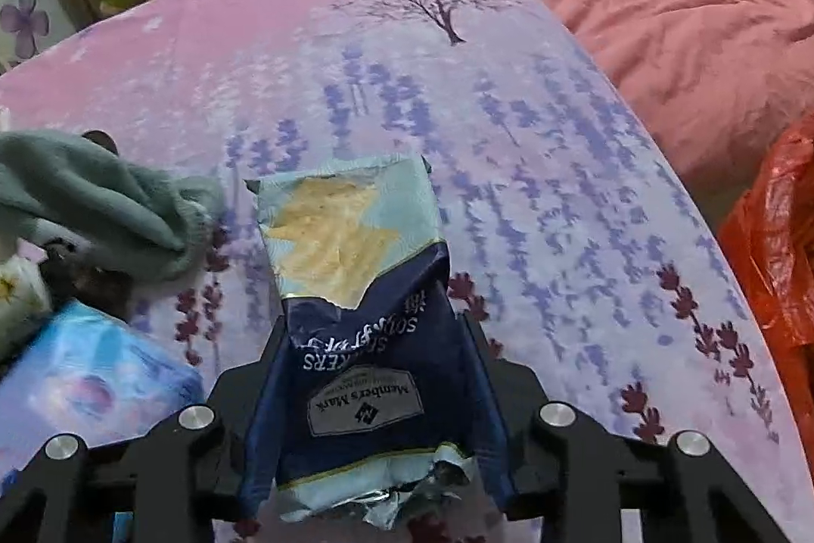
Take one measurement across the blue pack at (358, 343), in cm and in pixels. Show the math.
Physical size ~ 3.8 cm
Edges: (287, 349), (459, 336)
Size in the image = sqrt((459 - 287)**2 + (349 - 336)**2) = 172 px
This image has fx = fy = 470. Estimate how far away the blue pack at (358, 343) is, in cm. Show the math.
Distance = focal length * physical size / size in the image = 470 * 3.8 / 172 = 10.4 cm
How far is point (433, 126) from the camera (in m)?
0.184
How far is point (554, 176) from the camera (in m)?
0.160
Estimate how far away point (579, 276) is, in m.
0.136
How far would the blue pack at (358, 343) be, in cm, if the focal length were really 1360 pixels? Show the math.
Distance = focal length * physical size / size in the image = 1360 * 3.8 / 172 = 30.0 cm
